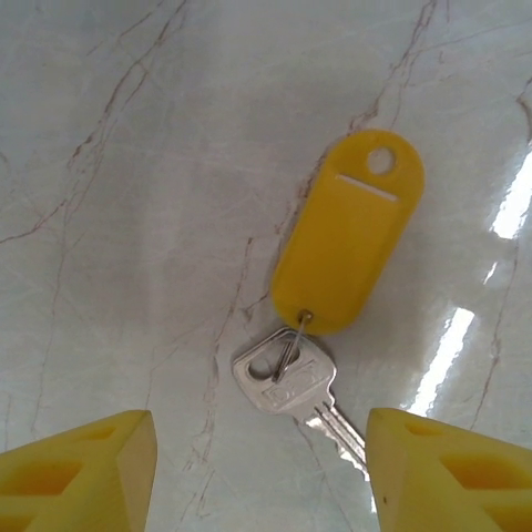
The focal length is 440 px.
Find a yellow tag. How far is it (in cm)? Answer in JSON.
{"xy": [357, 211], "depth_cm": 9.5}
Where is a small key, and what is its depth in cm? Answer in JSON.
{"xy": [303, 396], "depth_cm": 11.3}
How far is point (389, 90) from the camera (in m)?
0.09
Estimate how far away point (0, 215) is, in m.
0.11
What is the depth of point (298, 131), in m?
0.10
